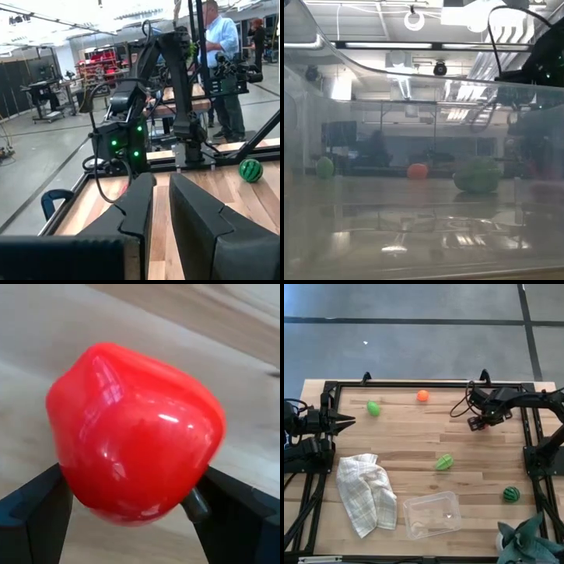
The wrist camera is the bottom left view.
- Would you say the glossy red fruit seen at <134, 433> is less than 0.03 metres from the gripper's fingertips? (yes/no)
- no
